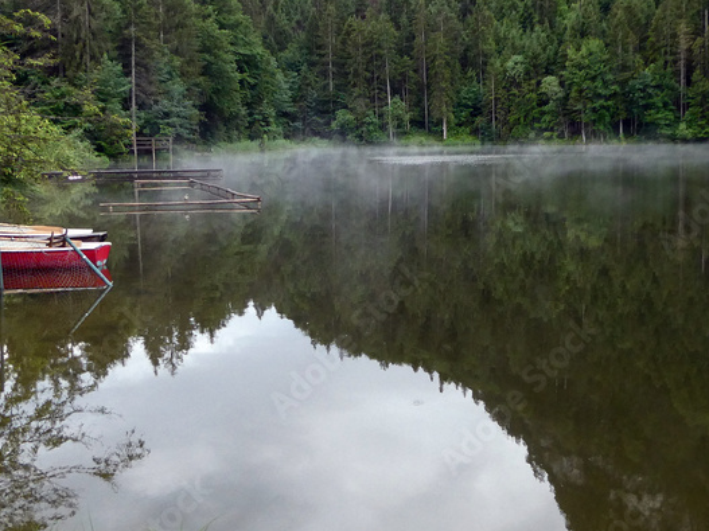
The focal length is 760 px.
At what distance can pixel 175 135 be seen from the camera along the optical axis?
6674 cm

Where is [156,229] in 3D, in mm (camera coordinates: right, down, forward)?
(-6309, -1224, 25121)

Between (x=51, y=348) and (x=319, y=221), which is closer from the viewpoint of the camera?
(x=51, y=348)

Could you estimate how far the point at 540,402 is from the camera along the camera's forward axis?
29.2ft

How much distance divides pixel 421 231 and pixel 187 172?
2014 centimetres

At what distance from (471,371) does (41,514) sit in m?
5.61

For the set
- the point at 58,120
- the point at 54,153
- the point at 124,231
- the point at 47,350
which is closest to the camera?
the point at 47,350

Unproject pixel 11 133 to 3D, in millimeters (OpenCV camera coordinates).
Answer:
(-6485, -2543, 14938)

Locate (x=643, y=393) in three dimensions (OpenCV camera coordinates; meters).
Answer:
(3.46, 1.52, 8.96)

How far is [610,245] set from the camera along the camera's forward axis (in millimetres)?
18491

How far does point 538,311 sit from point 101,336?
7055 mm

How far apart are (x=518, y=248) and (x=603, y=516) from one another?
12969 mm

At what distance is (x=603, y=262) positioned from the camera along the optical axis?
53.8 feet

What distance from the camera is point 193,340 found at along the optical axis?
39.6 feet

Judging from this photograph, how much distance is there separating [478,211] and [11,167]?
15.3 meters

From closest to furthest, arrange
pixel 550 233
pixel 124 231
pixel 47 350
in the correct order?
pixel 47 350 < pixel 550 233 < pixel 124 231

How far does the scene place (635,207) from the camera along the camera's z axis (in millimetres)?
25905

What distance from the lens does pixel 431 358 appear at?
10931mm

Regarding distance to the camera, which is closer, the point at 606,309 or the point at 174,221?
the point at 606,309

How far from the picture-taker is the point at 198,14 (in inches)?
2916

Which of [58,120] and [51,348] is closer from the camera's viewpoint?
[51,348]

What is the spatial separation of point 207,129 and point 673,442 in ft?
232

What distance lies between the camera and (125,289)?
614 inches
